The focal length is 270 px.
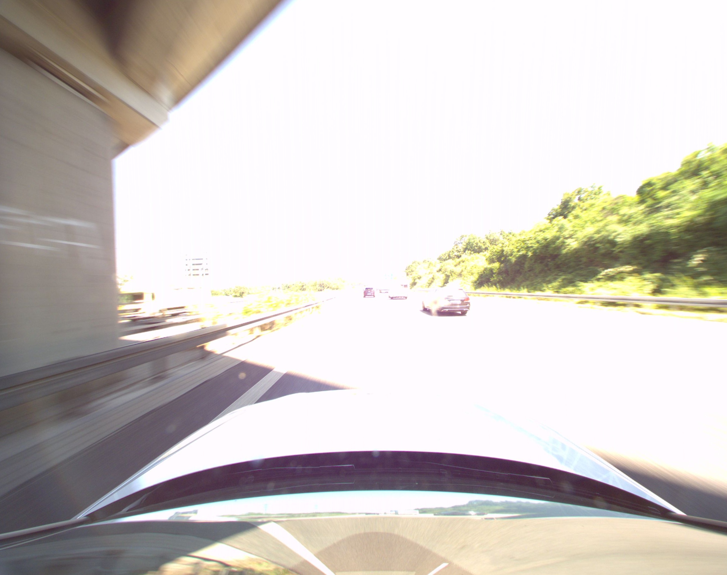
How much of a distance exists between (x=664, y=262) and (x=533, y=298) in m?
8.69

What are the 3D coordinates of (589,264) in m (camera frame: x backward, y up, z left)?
(-23.41, 1.84, -18.99)

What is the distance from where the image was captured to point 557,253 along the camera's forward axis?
88.1ft

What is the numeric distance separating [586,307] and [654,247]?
7.25 metres

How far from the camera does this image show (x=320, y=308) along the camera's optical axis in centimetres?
1613

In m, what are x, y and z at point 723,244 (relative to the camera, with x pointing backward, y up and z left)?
(-14.81, 2.24, -19.33)

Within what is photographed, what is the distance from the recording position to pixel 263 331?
9.69m

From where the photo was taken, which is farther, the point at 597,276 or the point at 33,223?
the point at 597,276

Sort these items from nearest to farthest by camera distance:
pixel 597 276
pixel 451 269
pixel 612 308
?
pixel 612 308 → pixel 597 276 → pixel 451 269

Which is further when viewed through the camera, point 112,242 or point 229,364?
point 229,364

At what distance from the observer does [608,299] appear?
15.0 metres

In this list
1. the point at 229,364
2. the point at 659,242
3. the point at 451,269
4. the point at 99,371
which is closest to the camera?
the point at 99,371

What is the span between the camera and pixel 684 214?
1568 centimetres

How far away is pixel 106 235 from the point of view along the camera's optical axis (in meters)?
4.50

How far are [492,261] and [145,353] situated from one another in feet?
144

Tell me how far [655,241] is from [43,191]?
26.6m

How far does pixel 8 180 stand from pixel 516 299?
1159 inches

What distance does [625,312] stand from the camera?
43.6ft

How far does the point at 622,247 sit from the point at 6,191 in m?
28.0

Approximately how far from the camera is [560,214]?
107ft

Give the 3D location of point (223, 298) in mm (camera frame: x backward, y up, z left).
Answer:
(-10523, -469, 5592)

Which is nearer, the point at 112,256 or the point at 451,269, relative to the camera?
the point at 112,256

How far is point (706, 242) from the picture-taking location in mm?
14966
